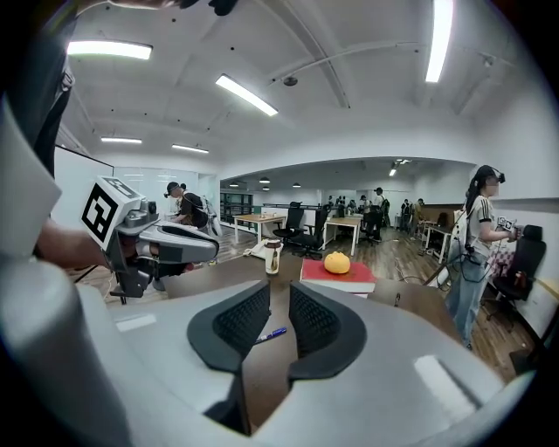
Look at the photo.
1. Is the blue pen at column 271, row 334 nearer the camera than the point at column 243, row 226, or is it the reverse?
The blue pen at column 271, row 334.
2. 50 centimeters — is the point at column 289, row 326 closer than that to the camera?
Yep.
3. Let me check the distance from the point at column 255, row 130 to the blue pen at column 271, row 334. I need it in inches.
~185.7 inches.
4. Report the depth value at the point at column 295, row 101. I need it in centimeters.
~240.2 centimeters.
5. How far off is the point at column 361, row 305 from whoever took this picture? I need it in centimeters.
~6.2 centimeters.
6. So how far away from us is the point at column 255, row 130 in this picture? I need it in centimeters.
~371.3 centimeters.
